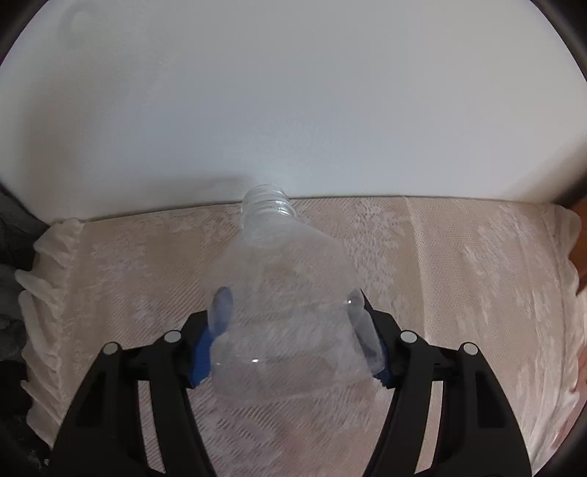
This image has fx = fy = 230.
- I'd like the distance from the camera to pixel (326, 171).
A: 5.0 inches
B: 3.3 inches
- A
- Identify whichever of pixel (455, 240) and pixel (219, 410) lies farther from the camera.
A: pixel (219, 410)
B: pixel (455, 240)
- B
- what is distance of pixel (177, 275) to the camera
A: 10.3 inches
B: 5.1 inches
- B
